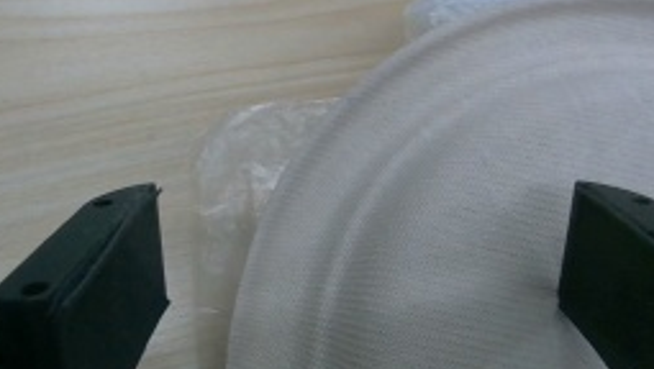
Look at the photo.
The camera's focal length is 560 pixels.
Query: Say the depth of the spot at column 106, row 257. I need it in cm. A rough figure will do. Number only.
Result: 8
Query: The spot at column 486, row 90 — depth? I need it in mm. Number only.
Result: 124
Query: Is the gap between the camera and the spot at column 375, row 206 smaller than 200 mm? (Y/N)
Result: Y
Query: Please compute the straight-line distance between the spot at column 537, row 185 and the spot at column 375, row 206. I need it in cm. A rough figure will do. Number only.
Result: 3
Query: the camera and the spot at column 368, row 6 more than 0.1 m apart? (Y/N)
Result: Y
